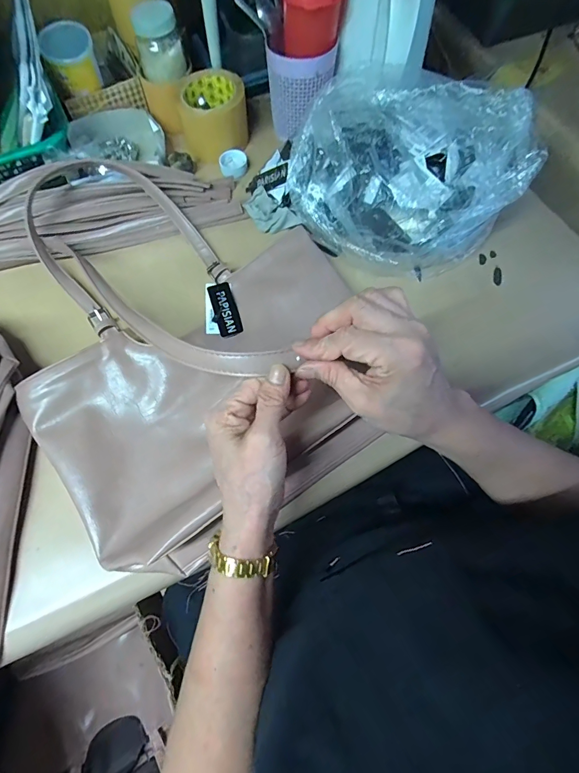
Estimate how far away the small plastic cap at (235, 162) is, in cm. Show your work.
Opposite edges: (234, 148), (234, 180)
Actual size ~ 4.7 cm
Apparent size = 180 - 148 = 32 px
Focal length ~ 380 px
Distance from the camera = focal length * actual size / apparent size = 380 * 4.7 / 32 = 55.8 cm
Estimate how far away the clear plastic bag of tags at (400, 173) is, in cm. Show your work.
Opposite edges: (288, 158), (546, 158)
Actual size ~ 31.9 cm
Apparent size = 546 - 288 = 258 px
Distance from the camera = focal length * actual size / apparent size = 380 * 31.9 / 258 = 47.0 cm
